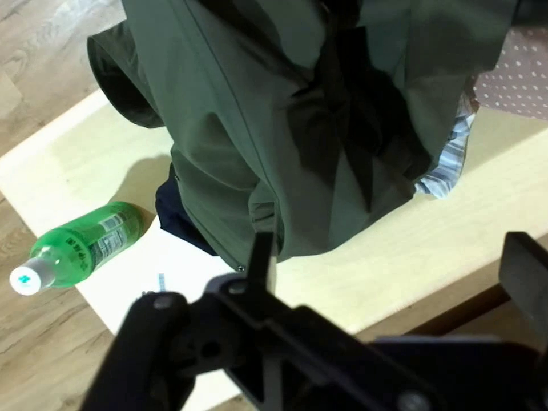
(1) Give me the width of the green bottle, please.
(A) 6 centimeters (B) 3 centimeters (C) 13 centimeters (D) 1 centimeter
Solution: (A)
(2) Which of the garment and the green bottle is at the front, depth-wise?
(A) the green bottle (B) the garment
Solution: (B)
